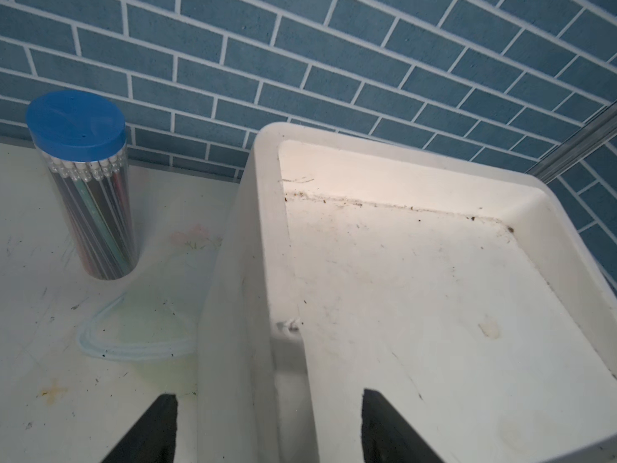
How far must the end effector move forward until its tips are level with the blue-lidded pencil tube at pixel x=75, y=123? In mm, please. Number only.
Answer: 172
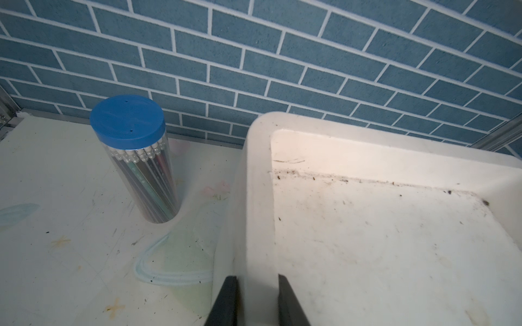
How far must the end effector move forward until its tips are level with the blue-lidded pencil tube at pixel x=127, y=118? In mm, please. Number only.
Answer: 135
